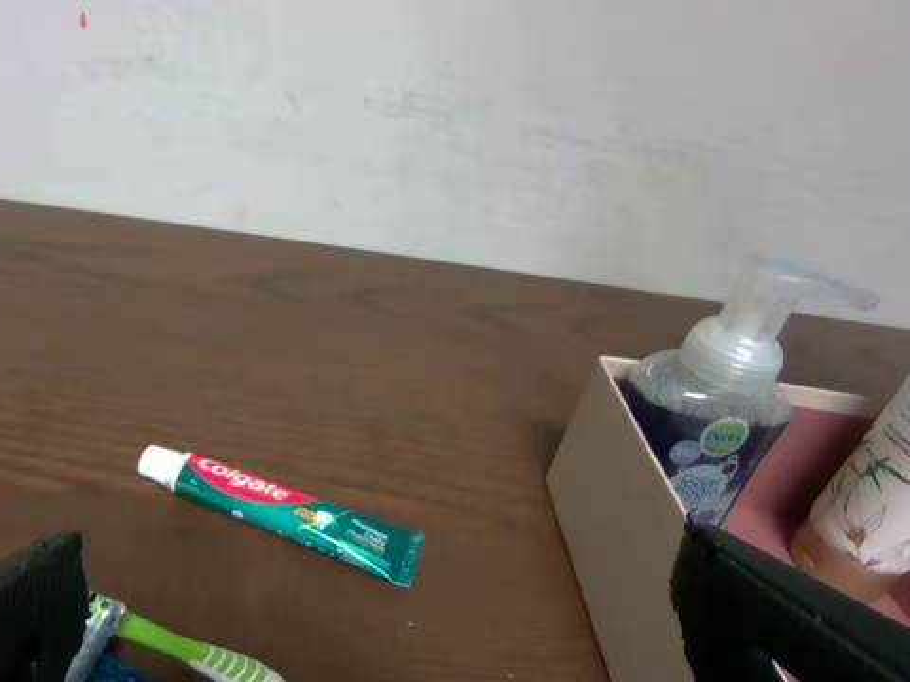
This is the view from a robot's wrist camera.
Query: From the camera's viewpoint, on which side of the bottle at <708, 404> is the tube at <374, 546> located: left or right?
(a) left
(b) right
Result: a
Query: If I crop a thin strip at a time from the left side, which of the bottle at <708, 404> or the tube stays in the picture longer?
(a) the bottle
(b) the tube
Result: a
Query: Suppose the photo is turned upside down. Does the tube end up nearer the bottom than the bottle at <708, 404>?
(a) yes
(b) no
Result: b
